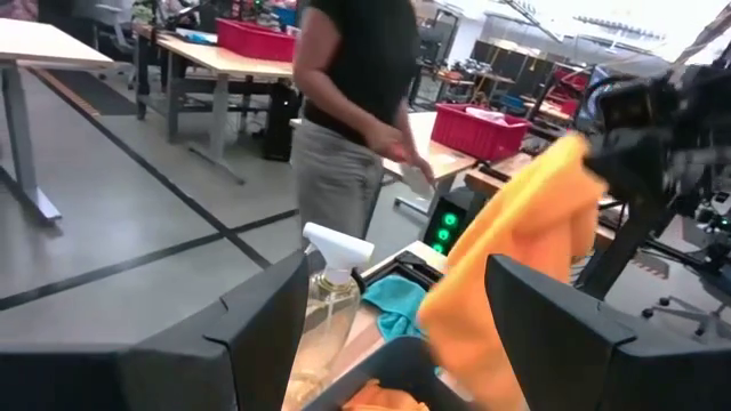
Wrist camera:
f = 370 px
- Is my end effector aligned on the orange cloth near (x=549, y=198) inside 5cm?
- no
- Along the tool's pointing axis, how far past the tip is the orange cloth near (x=549, y=198)? Use a full sentence.
- The fingertips would draw level with the orange cloth near (x=549, y=198) after a forward move of 16.6cm.
